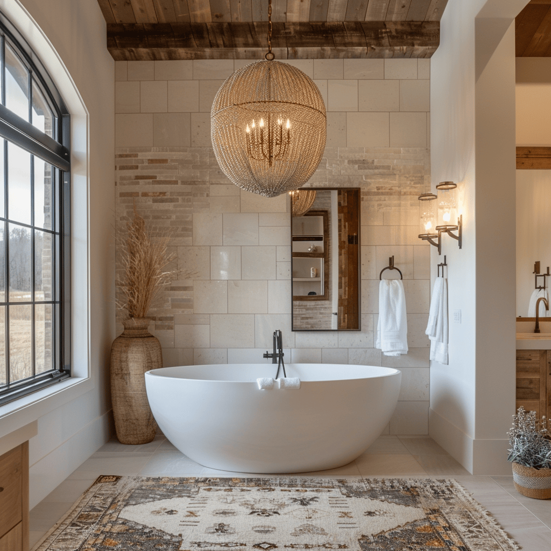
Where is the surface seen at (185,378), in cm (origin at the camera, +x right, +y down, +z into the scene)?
(-72, 83, 411)

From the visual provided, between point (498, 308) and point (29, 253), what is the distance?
3054 millimetres

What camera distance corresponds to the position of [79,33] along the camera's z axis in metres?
3.59

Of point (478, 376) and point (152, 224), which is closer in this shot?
point (478, 376)

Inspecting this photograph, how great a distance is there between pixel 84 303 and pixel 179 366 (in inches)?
38.8

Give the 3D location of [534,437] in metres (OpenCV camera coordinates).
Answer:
(1.57, 0.98, 3.10)

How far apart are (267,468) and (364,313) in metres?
1.63

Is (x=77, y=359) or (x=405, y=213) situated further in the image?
(x=405, y=213)

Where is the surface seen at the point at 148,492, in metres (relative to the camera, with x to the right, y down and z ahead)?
(-0.77, 1.31, 3.09)

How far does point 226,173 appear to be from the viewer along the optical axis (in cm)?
302

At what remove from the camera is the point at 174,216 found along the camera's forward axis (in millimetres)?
4434

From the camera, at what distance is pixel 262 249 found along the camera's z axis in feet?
14.5

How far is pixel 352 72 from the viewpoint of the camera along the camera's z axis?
4.46 metres

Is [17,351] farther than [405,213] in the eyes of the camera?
No

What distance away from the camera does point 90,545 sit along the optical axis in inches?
96.7

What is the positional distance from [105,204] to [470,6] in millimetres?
3089

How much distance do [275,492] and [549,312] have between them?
273cm

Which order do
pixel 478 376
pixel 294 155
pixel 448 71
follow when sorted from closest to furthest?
pixel 294 155
pixel 478 376
pixel 448 71

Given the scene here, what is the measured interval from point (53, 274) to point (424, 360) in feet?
10.0

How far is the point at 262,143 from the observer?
275cm

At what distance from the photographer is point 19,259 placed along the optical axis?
3.04 meters

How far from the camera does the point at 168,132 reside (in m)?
4.46

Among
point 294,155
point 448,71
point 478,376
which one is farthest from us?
point 448,71
